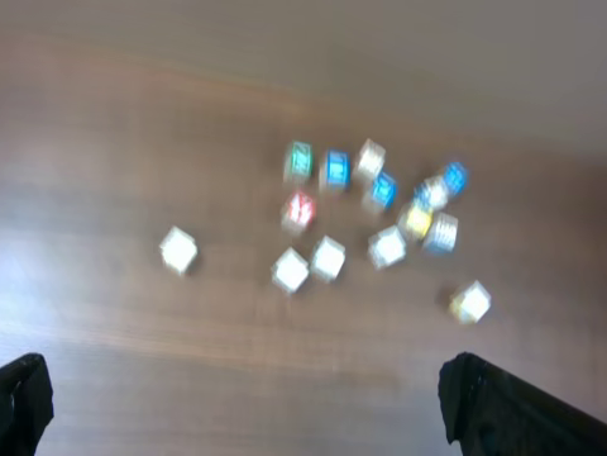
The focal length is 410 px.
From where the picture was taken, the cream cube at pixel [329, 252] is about 0.500 meters away.
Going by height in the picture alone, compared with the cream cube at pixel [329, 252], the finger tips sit lower.
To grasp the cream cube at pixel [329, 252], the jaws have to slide right.
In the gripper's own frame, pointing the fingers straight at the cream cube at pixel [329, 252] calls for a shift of 0.092 meters to the right and 0.173 meters down.
